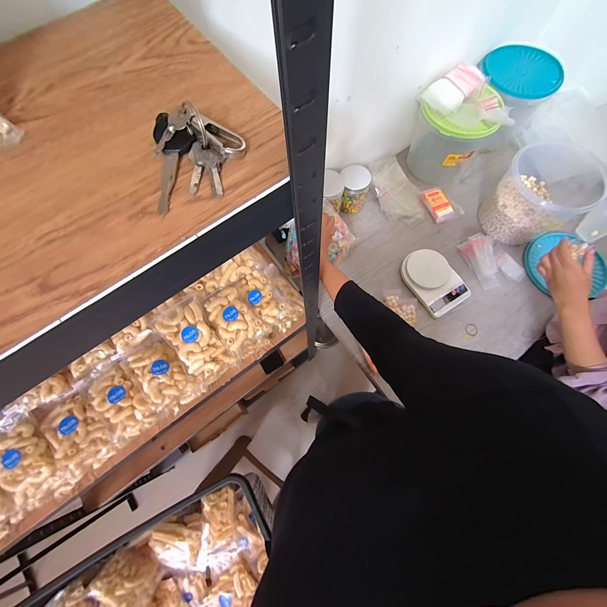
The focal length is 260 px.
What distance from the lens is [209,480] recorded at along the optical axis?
974mm

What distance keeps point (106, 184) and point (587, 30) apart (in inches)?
54.35

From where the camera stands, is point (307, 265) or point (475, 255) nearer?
point (307, 265)

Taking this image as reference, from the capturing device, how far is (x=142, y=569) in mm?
580

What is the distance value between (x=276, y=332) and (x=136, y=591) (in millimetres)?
612

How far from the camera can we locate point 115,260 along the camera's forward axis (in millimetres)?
176

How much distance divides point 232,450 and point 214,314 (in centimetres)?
90.2

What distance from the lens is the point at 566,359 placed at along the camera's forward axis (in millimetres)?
571

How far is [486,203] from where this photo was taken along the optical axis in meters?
0.78

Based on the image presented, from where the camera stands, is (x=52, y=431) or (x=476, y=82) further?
(x=476, y=82)

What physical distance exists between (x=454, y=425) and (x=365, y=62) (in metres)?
0.69

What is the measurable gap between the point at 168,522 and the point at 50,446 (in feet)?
1.17

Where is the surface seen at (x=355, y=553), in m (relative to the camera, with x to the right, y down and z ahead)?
(0.062, 0.299, 0.313)

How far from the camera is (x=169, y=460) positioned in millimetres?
1179

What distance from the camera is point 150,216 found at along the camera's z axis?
0.604ft

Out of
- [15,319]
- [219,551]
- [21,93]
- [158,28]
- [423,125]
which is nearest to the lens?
[15,319]

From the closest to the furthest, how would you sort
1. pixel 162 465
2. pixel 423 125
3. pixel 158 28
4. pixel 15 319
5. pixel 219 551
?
pixel 15 319
pixel 158 28
pixel 219 551
pixel 423 125
pixel 162 465

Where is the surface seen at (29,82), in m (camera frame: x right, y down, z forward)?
(-0.239, -0.193, 0.229)

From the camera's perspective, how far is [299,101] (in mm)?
152

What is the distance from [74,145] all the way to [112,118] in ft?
0.12

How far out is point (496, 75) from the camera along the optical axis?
71.5 centimetres

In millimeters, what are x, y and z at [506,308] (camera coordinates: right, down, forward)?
(551, 13, 712)
